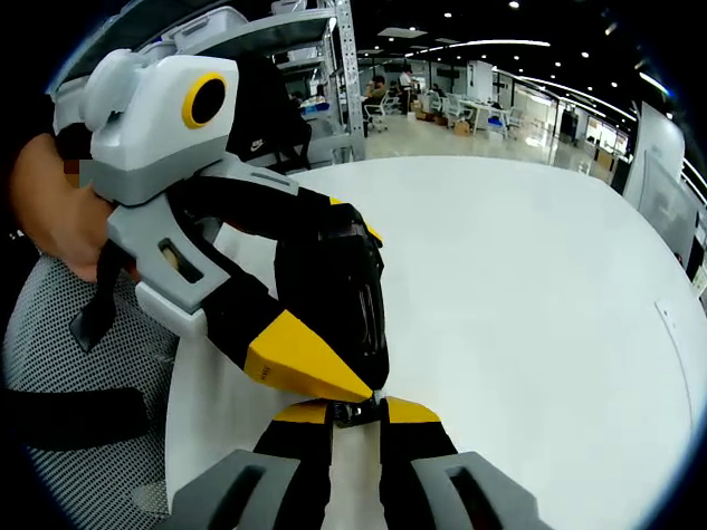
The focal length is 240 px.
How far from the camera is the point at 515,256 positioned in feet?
0.65

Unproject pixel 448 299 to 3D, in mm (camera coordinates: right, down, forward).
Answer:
(72, 26, 169)

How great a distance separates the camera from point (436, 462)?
1.82 inches

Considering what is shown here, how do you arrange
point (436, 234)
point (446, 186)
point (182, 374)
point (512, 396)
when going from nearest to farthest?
point (512, 396) → point (182, 374) → point (436, 234) → point (446, 186)

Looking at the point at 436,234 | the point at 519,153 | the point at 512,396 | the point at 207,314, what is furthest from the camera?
the point at 519,153

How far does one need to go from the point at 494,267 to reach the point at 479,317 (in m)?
0.06

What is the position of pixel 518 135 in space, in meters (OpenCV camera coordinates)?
(3.210, -2.628, 3.291)

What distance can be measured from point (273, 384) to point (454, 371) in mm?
107

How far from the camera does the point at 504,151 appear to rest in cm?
273.9

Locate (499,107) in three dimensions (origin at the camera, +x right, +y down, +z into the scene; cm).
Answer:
(277.2, -310.6, 315.0)

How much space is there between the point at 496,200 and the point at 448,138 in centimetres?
355.4

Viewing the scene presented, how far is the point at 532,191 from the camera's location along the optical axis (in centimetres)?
31.0

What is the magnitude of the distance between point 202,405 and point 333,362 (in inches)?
4.73

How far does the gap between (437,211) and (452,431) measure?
0.23m

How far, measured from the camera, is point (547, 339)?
0.413 feet

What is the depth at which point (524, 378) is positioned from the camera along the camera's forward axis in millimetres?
111

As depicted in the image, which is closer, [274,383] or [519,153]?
[274,383]

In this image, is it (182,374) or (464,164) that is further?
(464,164)

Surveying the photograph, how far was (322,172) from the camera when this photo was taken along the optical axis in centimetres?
40.9

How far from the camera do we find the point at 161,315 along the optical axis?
6.5 centimetres

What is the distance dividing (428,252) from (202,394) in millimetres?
225

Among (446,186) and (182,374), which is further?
(446,186)

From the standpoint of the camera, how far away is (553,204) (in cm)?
27.6
